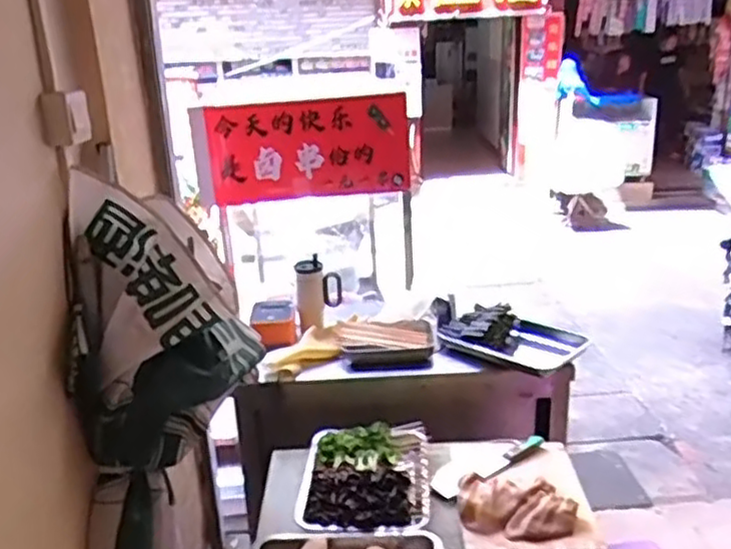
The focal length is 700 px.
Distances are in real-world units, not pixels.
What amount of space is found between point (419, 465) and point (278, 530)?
13.17 inches

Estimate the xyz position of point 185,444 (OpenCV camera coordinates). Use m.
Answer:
(-0.335, 0.316, 1.313)

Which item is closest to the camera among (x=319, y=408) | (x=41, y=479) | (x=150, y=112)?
(x=41, y=479)

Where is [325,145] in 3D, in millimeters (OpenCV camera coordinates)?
(-140, -454, 2488)

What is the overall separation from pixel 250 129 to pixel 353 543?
153.3 centimetres

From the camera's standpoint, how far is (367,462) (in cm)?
151.2

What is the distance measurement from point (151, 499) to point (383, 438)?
522 millimetres

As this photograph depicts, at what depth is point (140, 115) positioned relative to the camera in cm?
153.1

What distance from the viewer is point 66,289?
123.5cm

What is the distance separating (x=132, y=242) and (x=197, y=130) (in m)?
1.284

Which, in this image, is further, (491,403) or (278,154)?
(278,154)

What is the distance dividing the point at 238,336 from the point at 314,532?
1.354 ft

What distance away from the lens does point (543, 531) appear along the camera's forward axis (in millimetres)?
1351

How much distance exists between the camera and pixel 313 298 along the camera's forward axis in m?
1.992

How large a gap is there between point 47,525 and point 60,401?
7.74 inches

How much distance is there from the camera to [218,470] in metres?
2.193

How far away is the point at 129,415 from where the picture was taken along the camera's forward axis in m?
1.253

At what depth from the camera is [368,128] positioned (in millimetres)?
2468

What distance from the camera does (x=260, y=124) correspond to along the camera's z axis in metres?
2.427

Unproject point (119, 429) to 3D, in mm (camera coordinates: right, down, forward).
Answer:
(-437, 275, 1252)

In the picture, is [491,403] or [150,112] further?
[491,403]

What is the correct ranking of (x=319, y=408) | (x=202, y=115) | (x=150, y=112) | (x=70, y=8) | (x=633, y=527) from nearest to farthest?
(x=70, y=8)
(x=150, y=112)
(x=319, y=408)
(x=633, y=527)
(x=202, y=115)

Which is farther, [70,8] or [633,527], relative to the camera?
[633,527]
